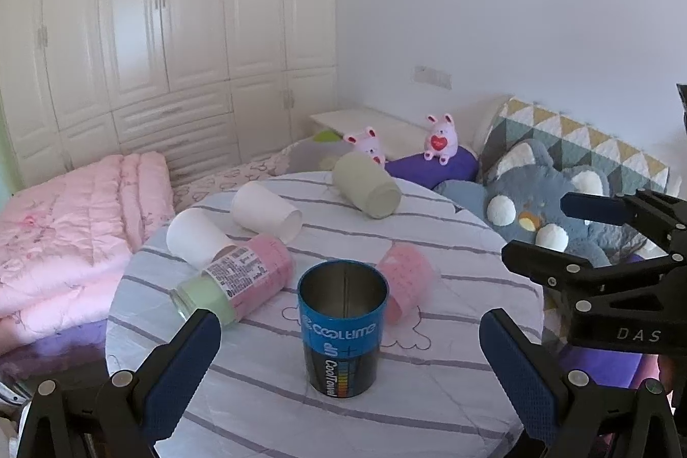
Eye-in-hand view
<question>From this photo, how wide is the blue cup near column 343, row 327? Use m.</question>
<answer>0.057 m</answer>
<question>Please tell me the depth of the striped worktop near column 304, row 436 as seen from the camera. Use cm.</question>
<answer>Close to 21.1 cm.</answer>
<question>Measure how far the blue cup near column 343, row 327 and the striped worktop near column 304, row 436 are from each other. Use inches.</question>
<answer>roughly 4.5 in</answer>
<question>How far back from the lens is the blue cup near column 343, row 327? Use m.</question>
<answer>Maybe 0.194 m.</answer>
